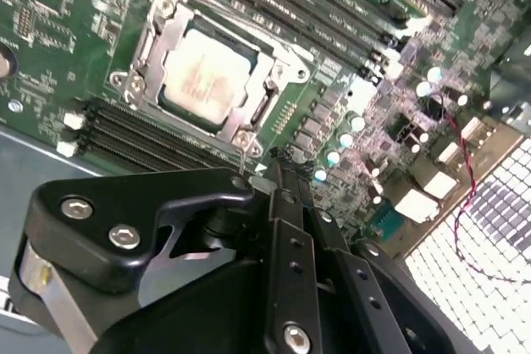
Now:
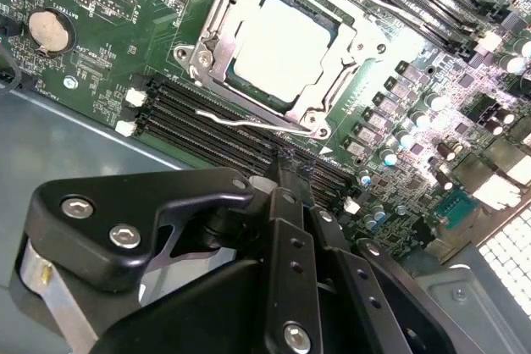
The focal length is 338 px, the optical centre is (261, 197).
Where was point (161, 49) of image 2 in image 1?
[98, 76]
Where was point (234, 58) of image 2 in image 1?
[164, 84]
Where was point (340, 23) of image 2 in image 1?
[258, 52]
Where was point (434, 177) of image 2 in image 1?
[366, 191]
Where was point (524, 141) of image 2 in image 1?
[439, 158]
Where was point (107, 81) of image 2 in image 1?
[50, 105]
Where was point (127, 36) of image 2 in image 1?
[66, 64]
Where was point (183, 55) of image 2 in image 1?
[119, 81]
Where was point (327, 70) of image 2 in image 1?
[251, 94]
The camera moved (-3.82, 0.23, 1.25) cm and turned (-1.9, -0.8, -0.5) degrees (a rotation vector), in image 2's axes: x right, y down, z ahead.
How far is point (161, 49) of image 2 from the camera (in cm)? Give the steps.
Same point in image 1: (98, 76)
Lens distortion: small
With the camera's turn undone = (98, 76) rotated by (1.9, 0.8, 0.5) degrees = (103, 63)
Parallax in x = 103 - 161 = -58 px
Pixels from centre = 103 - 261 = -158 px
Depth = (focal length * move right - pixels from centre * move ahead) / parallax = (338 * (-3.82) - (-158) * 1.25) / (-58) = (-1291.16 - (-197.5)) / (-58) = -1093.66 / (-58) = 18.9 cm
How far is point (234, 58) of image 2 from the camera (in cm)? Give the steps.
Same point in image 1: (164, 84)
Lens distortion: small
With the camera's turn undone = (164, 84) rotated by (1.9, 0.8, 0.5) degrees = (169, 71)
Parallax in x = 169 - 234 = -65 px
Pixels from centre = 169 - 261 = -92 px
Depth = (focal length * move right - pixels from centre * move ahead) / parallax = (338 * (-3.82) - (-92) * 1.25) / (-65) = (-1291.16 - (-115)) / (-65) = -1176.16 / (-65) = 18.1 cm
